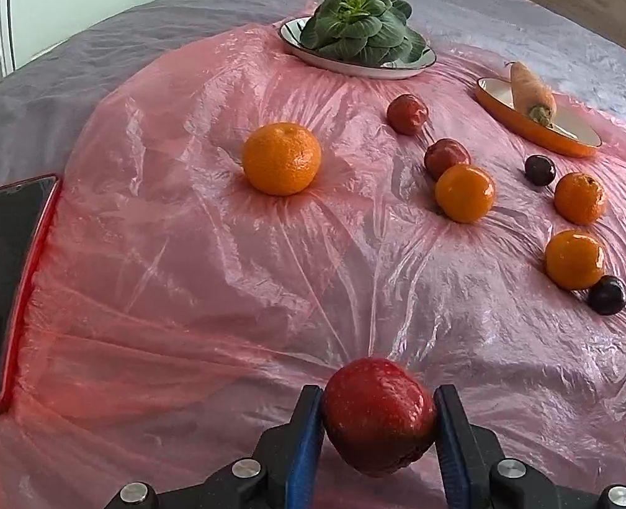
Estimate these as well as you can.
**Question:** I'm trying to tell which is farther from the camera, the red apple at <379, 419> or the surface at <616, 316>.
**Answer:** surface at <616, 316>

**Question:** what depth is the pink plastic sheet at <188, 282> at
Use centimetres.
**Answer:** 16.1

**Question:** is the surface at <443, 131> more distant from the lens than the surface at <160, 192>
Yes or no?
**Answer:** yes

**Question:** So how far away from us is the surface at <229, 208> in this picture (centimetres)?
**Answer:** 19.3

